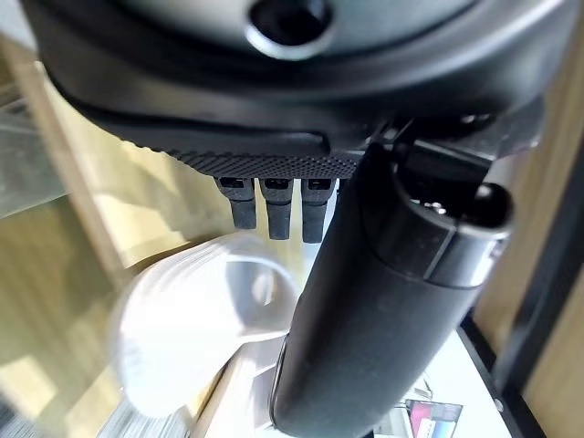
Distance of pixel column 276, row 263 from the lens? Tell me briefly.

Seen from the camera, pixel column 276, row 263 lies at a depth of 25.0 cm.

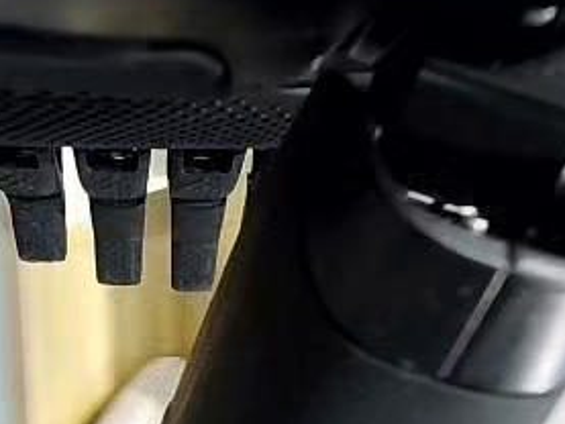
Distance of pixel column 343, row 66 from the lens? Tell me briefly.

Seen from the camera, pixel column 343, row 66 lies at a depth of 6.4 cm.

